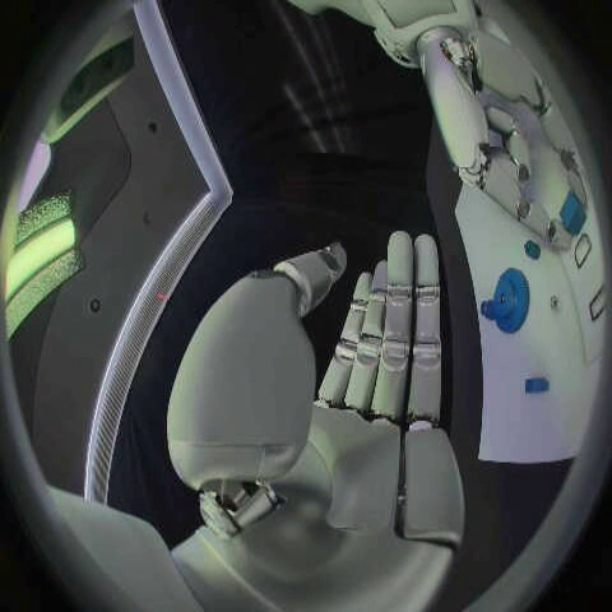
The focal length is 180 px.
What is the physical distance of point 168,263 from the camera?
0.972 meters
